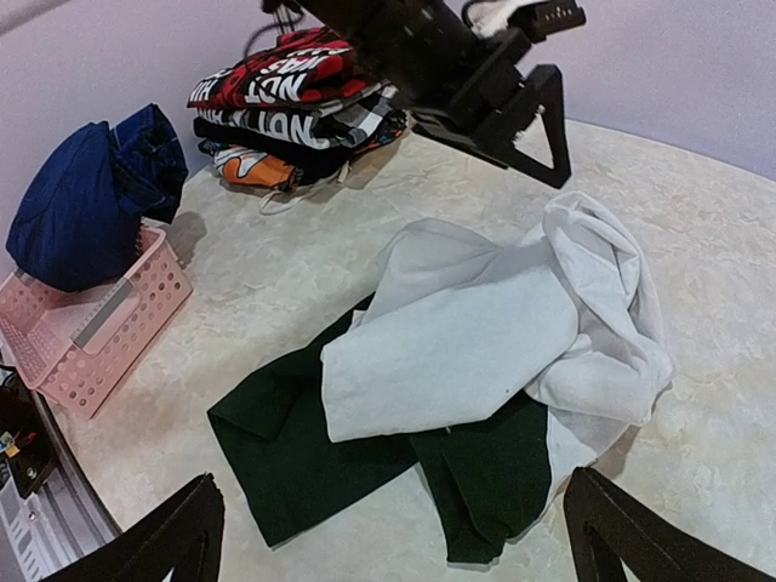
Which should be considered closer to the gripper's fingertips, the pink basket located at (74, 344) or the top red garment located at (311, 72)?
The pink basket
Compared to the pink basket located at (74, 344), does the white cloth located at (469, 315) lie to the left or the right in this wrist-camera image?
Right
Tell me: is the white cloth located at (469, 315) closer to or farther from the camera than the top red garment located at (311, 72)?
Closer
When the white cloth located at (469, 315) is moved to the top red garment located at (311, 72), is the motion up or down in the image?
Up
